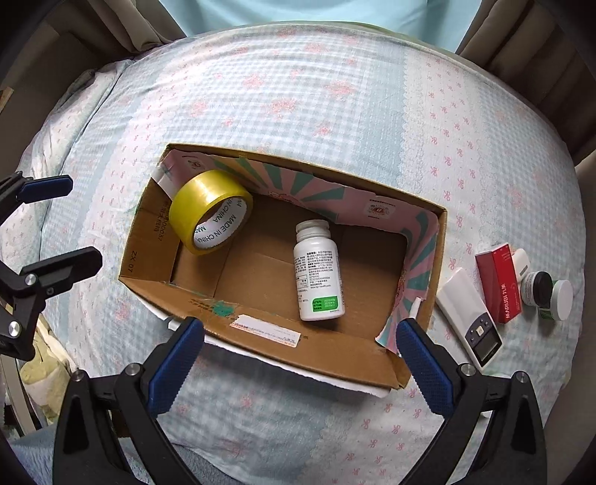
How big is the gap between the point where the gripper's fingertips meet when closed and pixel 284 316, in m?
0.145

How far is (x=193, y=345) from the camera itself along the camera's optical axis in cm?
9.6

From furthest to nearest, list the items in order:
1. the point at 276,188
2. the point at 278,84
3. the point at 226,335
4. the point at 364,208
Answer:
the point at 278,84, the point at 276,188, the point at 364,208, the point at 226,335

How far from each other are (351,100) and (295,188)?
207mm

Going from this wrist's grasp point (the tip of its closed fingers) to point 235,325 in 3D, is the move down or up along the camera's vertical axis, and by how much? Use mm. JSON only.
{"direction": "down", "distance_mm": 28}

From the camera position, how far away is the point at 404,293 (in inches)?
8.83

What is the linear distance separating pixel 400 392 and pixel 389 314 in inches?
4.29

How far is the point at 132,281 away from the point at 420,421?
406mm

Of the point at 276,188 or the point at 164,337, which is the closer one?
the point at 276,188

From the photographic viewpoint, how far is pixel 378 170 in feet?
0.917

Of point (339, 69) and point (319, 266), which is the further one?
point (339, 69)

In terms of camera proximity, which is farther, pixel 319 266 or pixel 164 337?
pixel 164 337

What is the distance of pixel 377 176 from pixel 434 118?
6.77 inches

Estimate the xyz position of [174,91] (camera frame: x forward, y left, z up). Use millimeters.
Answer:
(363, 276, 368)

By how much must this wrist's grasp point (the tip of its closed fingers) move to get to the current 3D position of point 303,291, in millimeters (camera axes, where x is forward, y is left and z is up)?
(105, -5, 1)

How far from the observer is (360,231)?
271 mm

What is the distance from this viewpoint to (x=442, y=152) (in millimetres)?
271

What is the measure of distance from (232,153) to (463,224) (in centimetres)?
30.3

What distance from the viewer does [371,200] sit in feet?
0.664

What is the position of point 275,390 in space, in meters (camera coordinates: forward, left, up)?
(0.255, 0.027, -0.170)

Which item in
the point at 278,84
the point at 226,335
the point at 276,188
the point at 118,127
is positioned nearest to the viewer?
the point at 226,335

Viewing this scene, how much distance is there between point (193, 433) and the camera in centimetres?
25.5

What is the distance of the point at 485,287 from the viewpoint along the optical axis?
0.778 feet

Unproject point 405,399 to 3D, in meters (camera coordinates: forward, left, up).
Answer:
(0.234, -0.140, -0.186)

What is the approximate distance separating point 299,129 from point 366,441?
454 millimetres

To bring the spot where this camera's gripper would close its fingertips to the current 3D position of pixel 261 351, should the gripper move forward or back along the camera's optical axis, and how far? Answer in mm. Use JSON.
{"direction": "forward", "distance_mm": 44}

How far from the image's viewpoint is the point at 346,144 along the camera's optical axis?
29.0cm
